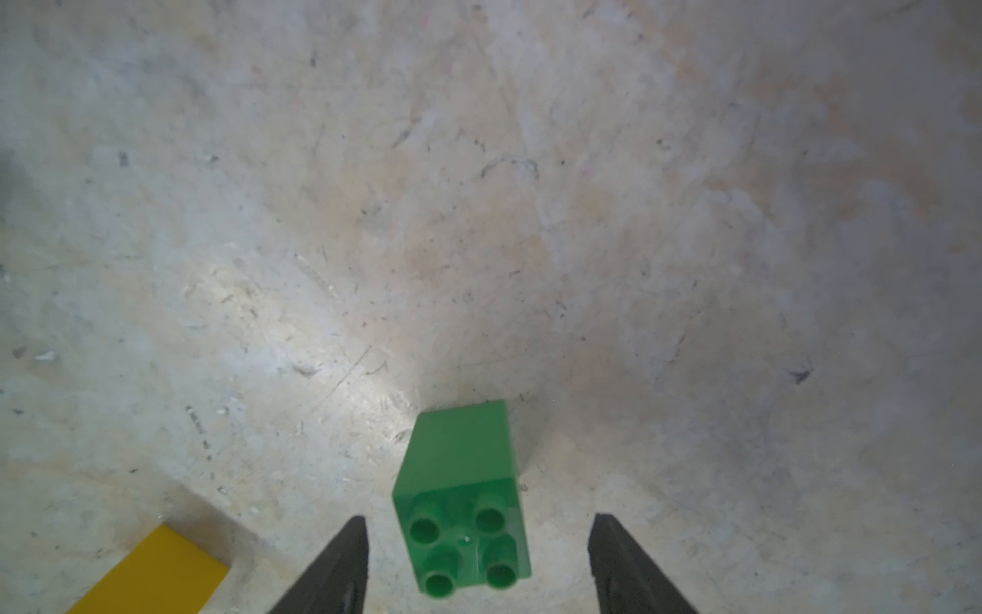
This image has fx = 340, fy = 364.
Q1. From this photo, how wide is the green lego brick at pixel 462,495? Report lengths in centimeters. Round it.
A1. 3 cm

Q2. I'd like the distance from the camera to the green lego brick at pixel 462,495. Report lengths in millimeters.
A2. 85 mm

